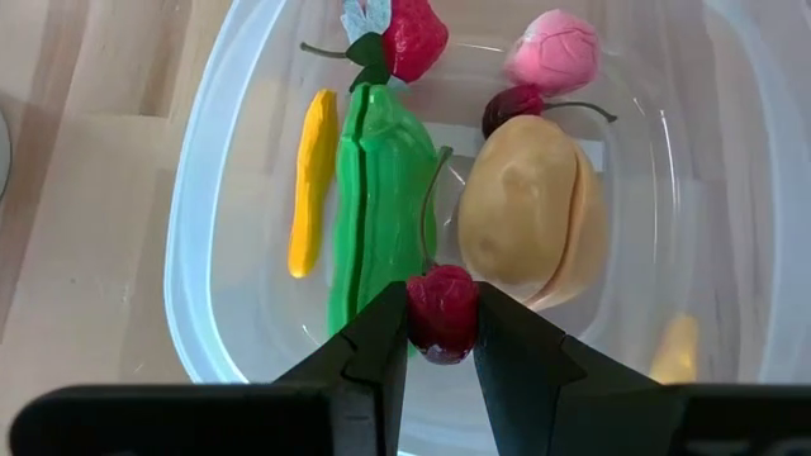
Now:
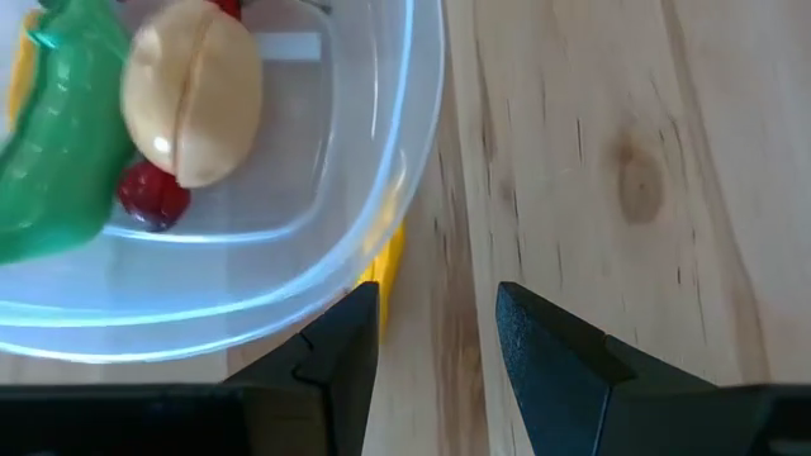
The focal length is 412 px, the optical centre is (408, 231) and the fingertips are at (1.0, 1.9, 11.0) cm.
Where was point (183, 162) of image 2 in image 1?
[545, 299]
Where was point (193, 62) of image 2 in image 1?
[576, 197]
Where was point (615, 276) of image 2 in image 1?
out of view
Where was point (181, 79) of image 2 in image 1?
[564, 217]
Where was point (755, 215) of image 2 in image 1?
out of view
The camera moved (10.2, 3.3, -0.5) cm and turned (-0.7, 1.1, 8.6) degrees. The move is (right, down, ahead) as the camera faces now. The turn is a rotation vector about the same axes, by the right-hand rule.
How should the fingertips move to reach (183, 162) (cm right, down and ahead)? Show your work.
Match in image 1: (545, 299)
Lens distortion: small
With the camera's turn undone = (545, 299) rotated by (0.7, -1.1, -8.6) degrees = (544, 273)
Parallax in x = 544 - 183 = 361 px
Pixels from centre = 544 - 408 = 136 px
Depth = (focal length · move right - pixels from centre · move ahead) / parallax = (412 · 10.2 - 136 · (-0.5)) / 361 = (4202.4 - (-68)) / 361 = 4270.4 / 361 = 11.8 cm
Right of the camera = (x - centre x) · depth / focal length = (183 - 408) · 11.8 / 412 = -6.4 cm
Down from the camera = (y - centre y) · depth / focal length = (162 - 231) · 11.8 / 412 = -2.0 cm
Offset = (right, down, depth) - fingertips = (-6.4, -2.0, 11.8) - (1.0, 1.9, 11.0) = (-7.4, -3.9, 0.8) cm
Is that point where the fingertips would close? no
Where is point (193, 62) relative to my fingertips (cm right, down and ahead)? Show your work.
Match in image 1: (576, 197)
Lens distortion: small
With the camera's turn undone = (576, 197) rotated by (0.7, -1.1, -8.6) degrees = (560, 168)
Parallax in x = 560 - 193 = 367 px
Pixels from centre = 560 - 408 = 152 px
Depth = (focal length · move right - pixels from centre · move ahead) / parallax = (412 · 10.2 - 152 · (-0.5)) / 367 = (4202.4 - (-76)) / 367 = 4278.4 / 367 = 11.7 cm
Right of the camera = (x - centre x) · depth / focal length = (193 - 408) · 11.7 / 412 = -6.1 cm
Down from the camera = (y - centre y) · depth / focal length = (62 - 231) · 11.7 / 412 = -4.8 cm
Offset = (right, down, depth) - fingertips = (-6.1, -4.8, 11.7) - (1.0, 1.9, 11.0) = (-7.1, -6.7, 0.7) cm
Is that point where the fingertips would close? no
